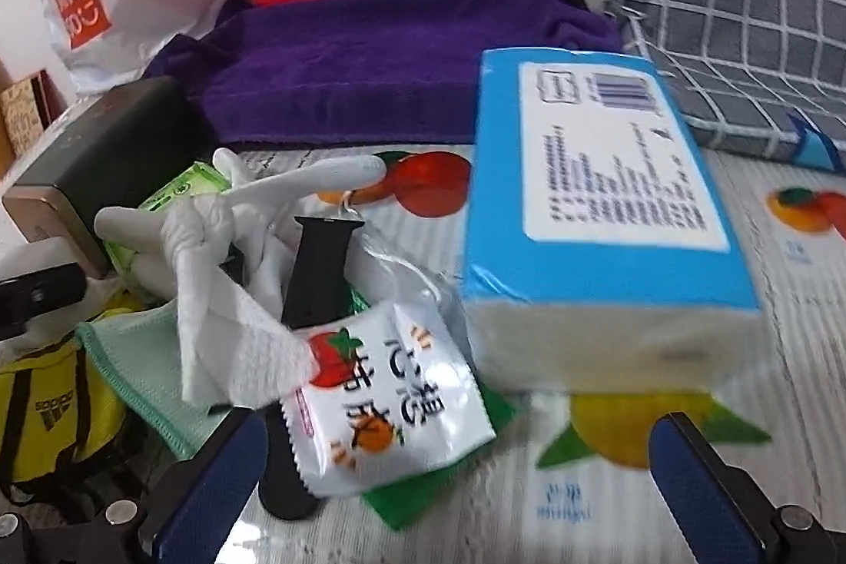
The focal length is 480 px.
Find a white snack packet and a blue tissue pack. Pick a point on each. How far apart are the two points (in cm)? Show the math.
White snack packet: pixel (390, 408), depth ≈ 14.3 cm
Blue tissue pack: pixel (608, 276), depth ≈ 12.3 cm
Offset across the image ≈ 7.4 cm
Depth offset = 14.3 − 12.3 = 2.0 cm
Distance = √(offset across the image² + depth offset²) = √(7.4² + 2.0²) = 7.7 cm
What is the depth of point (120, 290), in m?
0.209
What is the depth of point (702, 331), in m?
0.125
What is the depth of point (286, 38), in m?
0.397
